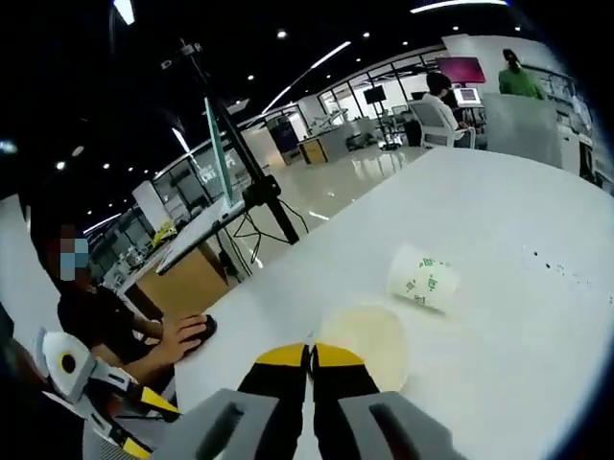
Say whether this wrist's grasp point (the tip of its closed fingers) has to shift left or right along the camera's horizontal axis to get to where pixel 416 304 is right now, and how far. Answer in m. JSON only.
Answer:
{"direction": "right", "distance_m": 0.135}

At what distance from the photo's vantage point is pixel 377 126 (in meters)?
4.212

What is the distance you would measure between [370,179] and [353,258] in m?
2.587

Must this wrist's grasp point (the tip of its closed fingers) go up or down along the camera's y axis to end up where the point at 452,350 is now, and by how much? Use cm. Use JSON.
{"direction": "down", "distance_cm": 6.4}

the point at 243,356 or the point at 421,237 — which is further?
the point at 421,237

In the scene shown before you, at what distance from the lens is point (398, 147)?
3.546m

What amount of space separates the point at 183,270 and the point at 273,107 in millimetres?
5928

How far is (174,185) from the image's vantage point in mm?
5019

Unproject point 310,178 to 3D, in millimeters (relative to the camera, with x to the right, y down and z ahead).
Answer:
(37, -1363, 3948)

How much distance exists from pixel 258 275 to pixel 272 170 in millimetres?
6091

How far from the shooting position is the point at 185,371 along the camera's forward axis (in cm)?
28.0

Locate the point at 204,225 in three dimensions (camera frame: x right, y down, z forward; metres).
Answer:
(-0.254, -0.049, 0.447)

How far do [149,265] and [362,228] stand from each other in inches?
70.43

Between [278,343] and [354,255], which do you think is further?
[354,255]

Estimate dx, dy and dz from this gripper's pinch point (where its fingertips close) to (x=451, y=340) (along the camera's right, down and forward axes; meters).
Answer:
(0.155, 0.055, 0.044)

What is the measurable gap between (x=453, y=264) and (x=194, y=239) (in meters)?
0.511

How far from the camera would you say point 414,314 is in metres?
0.226

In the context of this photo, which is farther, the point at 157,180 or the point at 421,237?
the point at 157,180

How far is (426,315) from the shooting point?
216 millimetres

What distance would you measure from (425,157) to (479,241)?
56.1 centimetres

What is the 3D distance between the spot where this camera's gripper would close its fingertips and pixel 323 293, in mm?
202

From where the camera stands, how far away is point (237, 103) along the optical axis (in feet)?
12.969

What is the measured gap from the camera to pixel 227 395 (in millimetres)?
52

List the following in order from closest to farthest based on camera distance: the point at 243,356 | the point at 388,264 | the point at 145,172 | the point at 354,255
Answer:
the point at 243,356 → the point at 388,264 → the point at 354,255 → the point at 145,172

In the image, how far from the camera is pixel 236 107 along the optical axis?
163.25 inches

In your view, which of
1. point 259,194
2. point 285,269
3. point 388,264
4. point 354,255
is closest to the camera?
point 388,264

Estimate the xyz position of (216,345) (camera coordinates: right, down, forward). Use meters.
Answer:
(-0.173, 0.188, 0.318)
